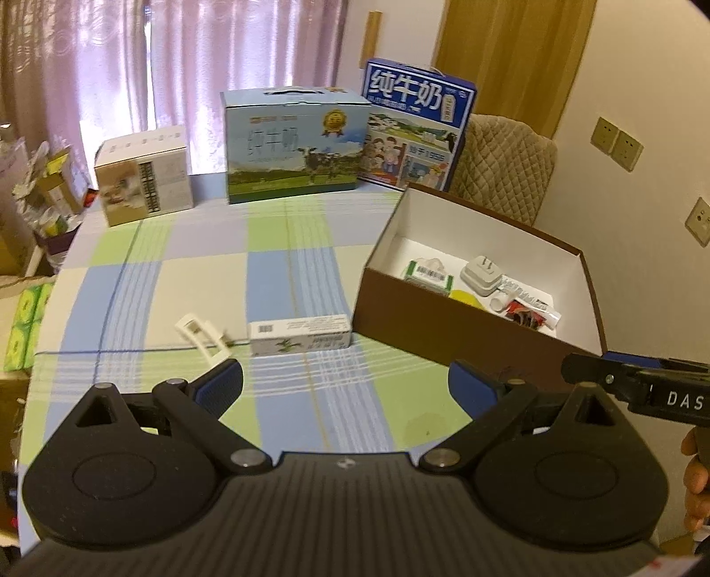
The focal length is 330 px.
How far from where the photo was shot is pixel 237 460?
0.190ft

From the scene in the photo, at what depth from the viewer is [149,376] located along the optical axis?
351mm

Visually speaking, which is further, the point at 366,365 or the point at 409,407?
the point at 366,365

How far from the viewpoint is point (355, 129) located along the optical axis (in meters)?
0.596

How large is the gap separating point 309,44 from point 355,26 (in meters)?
0.229

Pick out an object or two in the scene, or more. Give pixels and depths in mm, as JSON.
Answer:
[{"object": "box", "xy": [443, 329], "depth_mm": 382}]

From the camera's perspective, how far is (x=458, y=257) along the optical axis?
23.32 inches

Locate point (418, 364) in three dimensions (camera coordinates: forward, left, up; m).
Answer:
(0.427, -0.097, -0.110)

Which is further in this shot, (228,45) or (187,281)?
(228,45)

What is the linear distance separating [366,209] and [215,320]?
0.380 m

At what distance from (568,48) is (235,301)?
3.525ft

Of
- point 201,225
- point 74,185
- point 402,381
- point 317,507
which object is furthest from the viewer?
point 74,185

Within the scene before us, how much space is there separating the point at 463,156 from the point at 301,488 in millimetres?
833

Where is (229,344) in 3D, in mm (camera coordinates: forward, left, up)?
(407, 152, -81)

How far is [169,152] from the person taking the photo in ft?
1.584

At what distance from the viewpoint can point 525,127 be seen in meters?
0.759

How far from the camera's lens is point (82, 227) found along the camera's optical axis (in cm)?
50.0

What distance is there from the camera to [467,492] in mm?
49
